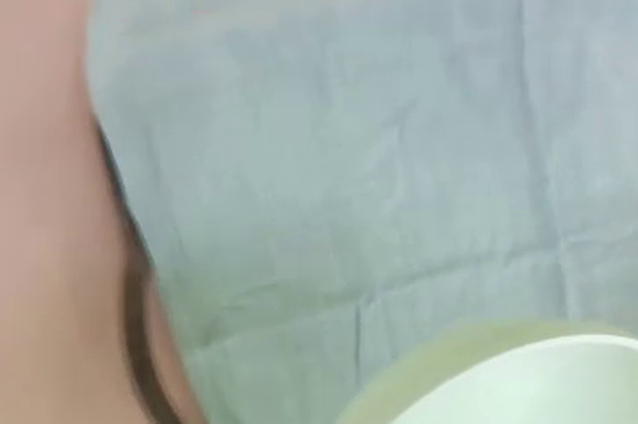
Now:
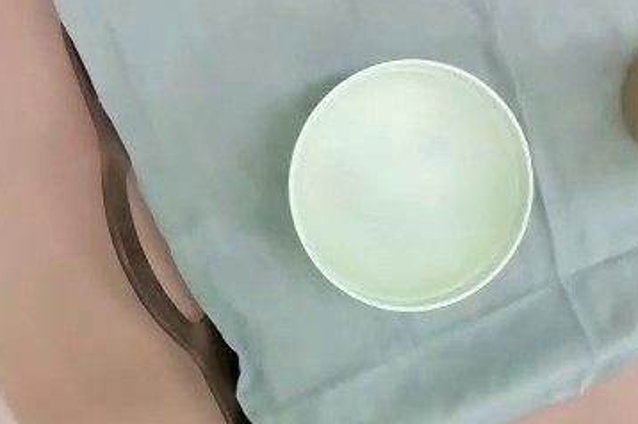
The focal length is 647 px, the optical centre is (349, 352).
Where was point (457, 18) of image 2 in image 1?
[509, 154]
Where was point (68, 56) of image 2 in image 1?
[100, 143]
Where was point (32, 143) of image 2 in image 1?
[56, 229]
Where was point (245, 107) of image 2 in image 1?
[276, 226]
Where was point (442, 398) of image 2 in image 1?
out of view
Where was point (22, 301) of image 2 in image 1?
[30, 384]
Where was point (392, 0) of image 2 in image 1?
[445, 128]
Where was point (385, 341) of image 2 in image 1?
out of view
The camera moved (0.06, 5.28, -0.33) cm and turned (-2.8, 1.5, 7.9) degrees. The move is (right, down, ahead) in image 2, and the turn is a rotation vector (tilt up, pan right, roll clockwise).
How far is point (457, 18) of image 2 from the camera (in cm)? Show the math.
In image 1: (509, 154)
Lens distortion: too large to triangulate
Depth by eye ≈ 31.0 cm
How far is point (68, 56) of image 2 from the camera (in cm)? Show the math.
In image 1: (100, 143)
Lens distortion: too large to triangulate
Depth by eye ≈ 28.1 cm
